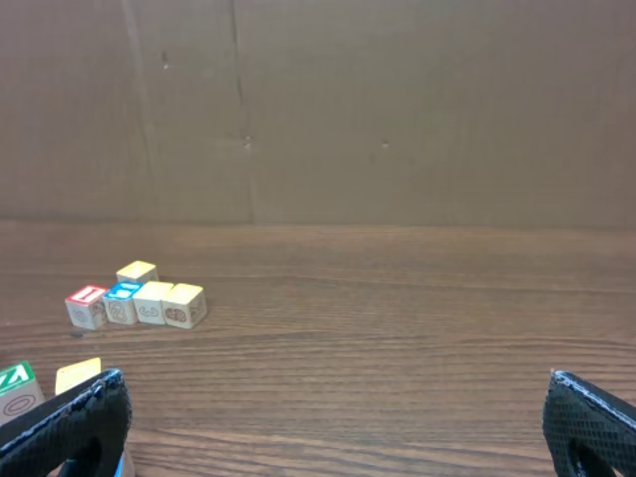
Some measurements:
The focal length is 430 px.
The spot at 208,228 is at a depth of 646 millimeters.
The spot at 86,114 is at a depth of 618 millimeters.
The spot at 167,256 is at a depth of 569 millimeters.
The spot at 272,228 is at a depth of 638 millimeters.
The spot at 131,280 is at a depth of 458 millimeters.
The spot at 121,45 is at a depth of 571 millimeters.
